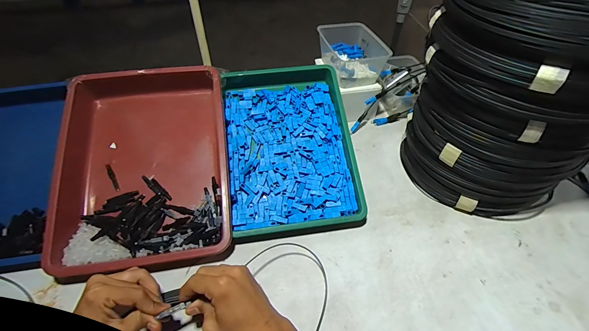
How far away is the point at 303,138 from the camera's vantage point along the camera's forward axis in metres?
0.55

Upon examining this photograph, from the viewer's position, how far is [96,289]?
0.31 metres

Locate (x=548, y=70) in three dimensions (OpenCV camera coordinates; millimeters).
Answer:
(271, -101, 307)

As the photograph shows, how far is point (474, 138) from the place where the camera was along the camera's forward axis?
427 mm

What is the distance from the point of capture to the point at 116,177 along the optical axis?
1.642 feet

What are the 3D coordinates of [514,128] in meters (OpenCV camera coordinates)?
(0.288, -0.048, 0.378)

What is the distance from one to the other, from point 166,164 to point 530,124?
558 mm

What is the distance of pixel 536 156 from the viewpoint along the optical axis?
0.39 m

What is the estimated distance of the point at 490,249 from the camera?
464mm

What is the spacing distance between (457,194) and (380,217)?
0.13 meters

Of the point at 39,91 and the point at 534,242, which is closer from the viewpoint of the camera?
the point at 534,242

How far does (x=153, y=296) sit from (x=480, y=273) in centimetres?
46.4

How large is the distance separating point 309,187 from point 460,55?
295 millimetres

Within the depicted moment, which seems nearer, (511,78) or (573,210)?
(511,78)

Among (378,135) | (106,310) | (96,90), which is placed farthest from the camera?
(378,135)

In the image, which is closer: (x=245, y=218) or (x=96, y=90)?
(x=245, y=218)

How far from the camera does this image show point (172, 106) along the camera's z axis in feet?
1.86

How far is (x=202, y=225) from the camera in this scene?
18.76 inches

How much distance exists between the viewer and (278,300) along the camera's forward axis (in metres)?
0.41

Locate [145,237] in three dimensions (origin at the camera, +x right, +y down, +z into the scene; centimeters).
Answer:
(-23.7, 11.5, 45.9)

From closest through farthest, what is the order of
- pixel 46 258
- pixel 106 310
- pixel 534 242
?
pixel 106 310, pixel 46 258, pixel 534 242

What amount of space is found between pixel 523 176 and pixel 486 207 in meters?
0.09

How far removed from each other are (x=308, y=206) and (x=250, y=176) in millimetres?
115
